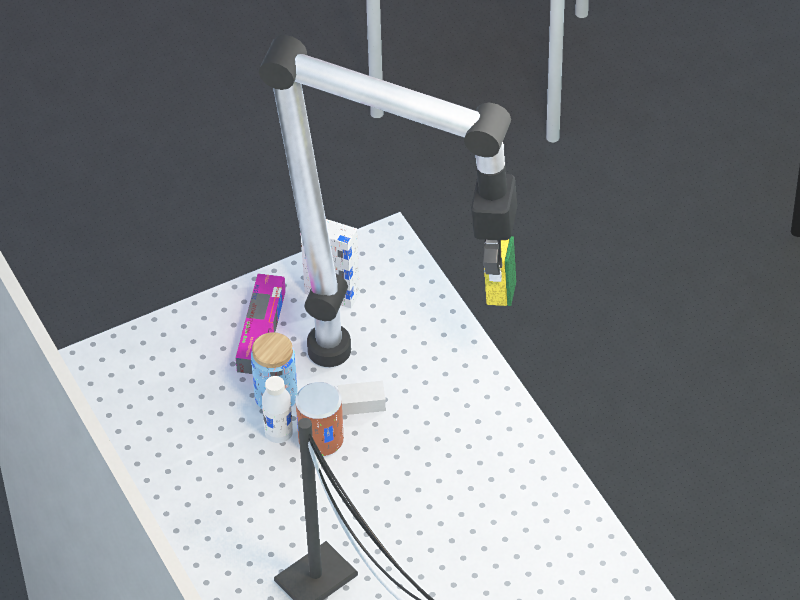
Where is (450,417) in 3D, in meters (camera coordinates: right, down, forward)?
(0.083, 0.192, 4.605)

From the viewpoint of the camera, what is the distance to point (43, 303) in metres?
5.678

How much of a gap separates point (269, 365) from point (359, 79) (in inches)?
22.61

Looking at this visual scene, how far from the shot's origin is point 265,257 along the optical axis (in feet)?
18.853

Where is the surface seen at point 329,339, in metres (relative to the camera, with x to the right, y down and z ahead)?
(-0.116, 0.065, 4.640)

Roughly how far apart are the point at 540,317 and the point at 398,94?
60.10 inches

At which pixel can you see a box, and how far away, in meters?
[260, 316], 4.698 meters

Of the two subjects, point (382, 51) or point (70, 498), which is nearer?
point (70, 498)

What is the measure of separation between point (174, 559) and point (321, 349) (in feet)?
2.968

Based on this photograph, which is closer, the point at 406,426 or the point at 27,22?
the point at 406,426

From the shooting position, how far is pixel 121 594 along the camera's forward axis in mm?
4223

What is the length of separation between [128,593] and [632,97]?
2238 millimetres

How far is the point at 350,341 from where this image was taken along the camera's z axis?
4.671 m

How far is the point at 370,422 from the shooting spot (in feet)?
15.096

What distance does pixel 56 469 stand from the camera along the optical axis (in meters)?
4.335

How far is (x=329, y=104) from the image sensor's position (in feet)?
19.753

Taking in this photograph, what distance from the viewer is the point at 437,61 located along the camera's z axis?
6.098 m

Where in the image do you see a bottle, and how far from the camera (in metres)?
(277, 411), 4.513 metres
